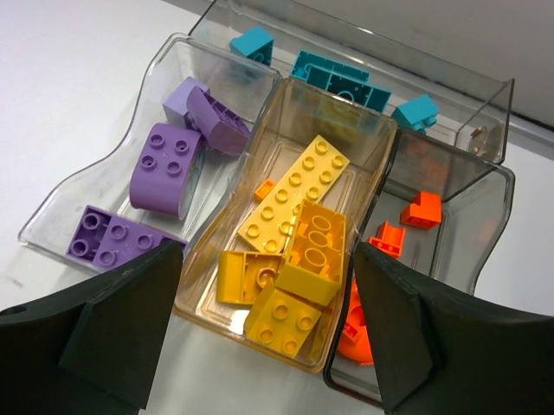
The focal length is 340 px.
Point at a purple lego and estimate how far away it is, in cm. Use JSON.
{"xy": [166, 175], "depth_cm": 20.8}
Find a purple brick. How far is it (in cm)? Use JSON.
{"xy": [226, 133], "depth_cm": 22.0}
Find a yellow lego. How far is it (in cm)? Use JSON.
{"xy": [312, 175], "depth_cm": 24.0}
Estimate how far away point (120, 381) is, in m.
0.096
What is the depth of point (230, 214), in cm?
21.2
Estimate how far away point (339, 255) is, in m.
0.190
